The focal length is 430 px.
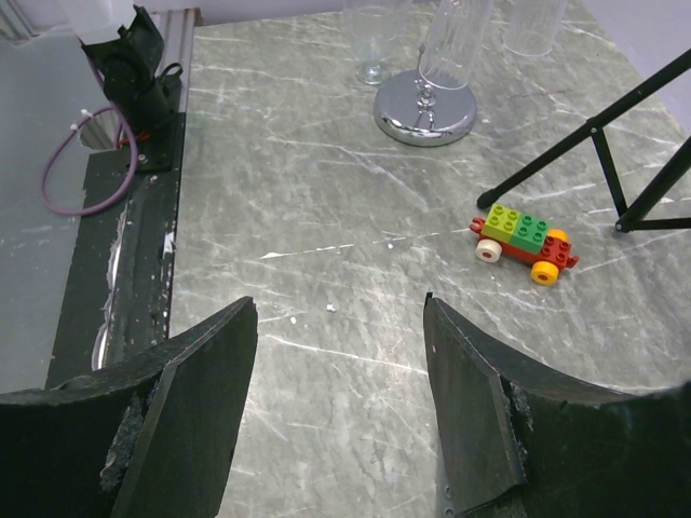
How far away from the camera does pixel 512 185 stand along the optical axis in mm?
480

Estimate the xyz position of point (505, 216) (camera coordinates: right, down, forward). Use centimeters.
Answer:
(16.6, -4.4, 46.1)

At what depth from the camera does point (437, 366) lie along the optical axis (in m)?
0.122

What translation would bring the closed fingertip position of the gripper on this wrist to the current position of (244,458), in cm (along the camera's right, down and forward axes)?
(-9.4, 16.6, 23.6)

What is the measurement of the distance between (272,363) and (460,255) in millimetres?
242

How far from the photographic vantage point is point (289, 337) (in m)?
0.445

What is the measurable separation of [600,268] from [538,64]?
0.375 meters

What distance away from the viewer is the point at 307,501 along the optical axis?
0.367 meters

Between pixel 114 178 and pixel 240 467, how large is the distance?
40.4 cm

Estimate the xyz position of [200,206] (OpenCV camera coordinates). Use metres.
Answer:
(-0.194, -0.064, 0.537)

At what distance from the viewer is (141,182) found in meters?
0.556

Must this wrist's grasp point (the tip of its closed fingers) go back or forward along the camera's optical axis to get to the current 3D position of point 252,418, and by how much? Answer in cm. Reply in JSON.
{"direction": "forward", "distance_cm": 25.4}

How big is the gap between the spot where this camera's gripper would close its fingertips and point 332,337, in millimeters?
302

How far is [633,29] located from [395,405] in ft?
2.297

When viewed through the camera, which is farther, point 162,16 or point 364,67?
point 162,16

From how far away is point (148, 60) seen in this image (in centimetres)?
51.8

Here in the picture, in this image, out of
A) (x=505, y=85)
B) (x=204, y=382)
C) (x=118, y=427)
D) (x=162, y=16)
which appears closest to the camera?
(x=118, y=427)

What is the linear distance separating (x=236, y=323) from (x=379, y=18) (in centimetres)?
59.1

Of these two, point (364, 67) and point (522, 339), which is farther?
point (364, 67)

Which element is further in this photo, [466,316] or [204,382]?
[466,316]

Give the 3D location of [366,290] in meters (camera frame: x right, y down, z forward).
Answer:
(0.015, 0.038, 0.471)

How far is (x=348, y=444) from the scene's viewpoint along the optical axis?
15.34 inches

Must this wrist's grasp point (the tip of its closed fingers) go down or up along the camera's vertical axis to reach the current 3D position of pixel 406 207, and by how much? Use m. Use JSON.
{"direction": "up", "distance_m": 0.080}

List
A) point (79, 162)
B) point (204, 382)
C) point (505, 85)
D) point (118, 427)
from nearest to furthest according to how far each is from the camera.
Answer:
point (118, 427), point (204, 382), point (79, 162), point (505, 85)

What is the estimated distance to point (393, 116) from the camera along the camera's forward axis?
598 millimetres

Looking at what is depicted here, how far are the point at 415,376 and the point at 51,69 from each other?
75.0 centimetres

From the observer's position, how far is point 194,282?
481 mm
